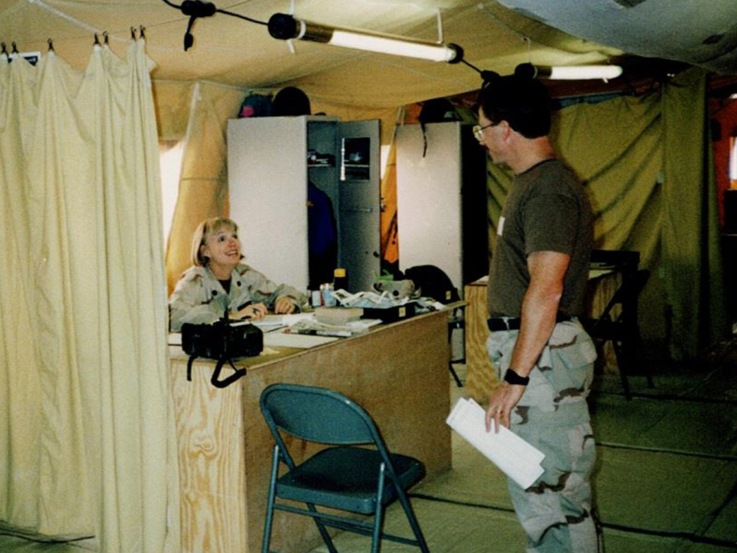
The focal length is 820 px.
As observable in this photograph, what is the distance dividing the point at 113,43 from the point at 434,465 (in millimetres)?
2794

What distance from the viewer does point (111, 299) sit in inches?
125

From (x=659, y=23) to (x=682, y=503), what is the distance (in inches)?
96.7

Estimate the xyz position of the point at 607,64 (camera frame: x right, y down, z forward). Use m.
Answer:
(1.97, -1.74, 6.77)

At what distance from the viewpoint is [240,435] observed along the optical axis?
307cm

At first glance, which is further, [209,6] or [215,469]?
[209,6]

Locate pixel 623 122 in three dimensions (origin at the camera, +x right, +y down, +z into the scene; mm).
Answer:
(2387, -1441, 7691)

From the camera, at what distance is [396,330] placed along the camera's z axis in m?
3.97

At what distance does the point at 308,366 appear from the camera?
344 centimetres

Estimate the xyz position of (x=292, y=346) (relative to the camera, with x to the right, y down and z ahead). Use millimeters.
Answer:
(-312, 288, 3376)

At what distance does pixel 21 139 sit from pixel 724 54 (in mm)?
2790

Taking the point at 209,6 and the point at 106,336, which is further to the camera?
the point at 209,6

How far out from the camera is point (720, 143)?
1154 cm

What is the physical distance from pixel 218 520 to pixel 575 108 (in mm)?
6010

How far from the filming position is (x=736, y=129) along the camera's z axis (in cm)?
1141

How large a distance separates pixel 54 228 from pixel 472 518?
7.28ft

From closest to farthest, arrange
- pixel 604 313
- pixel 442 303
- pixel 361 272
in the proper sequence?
pixel 442 303
pixel 604 313
pixel 361 272

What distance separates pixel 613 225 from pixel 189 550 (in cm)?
569

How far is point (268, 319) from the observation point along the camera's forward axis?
13.6ft

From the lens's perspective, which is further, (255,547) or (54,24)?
(54,24)

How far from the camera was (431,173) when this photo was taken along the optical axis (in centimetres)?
746

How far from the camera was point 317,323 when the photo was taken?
376cm

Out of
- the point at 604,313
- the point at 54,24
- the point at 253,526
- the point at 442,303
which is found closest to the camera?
the point at 253,526
